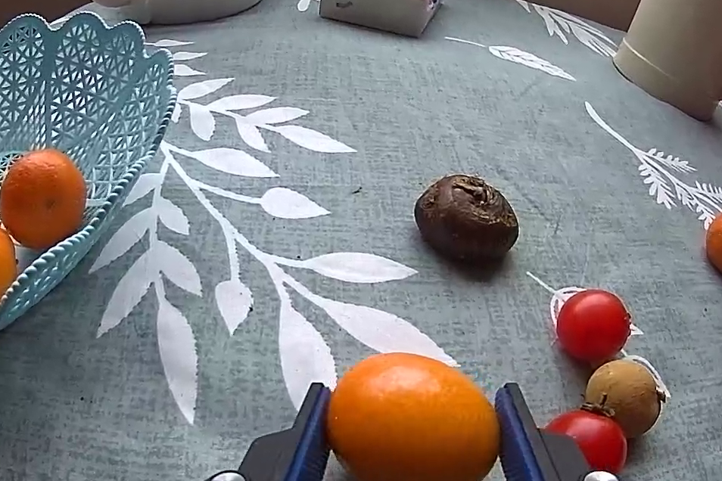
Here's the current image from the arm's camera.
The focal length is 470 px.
Question: Which half of the picture would contain the part of the light blue lattice basket located at (122, 93), left or right, after a flip that keeps the left and right edges where they are?
Answer: Left.

Question: After turning this image 90 degrees to the left, is the light blue lattice basket located at (122, 93) in the top or bottom half?
Answer: Bottom.

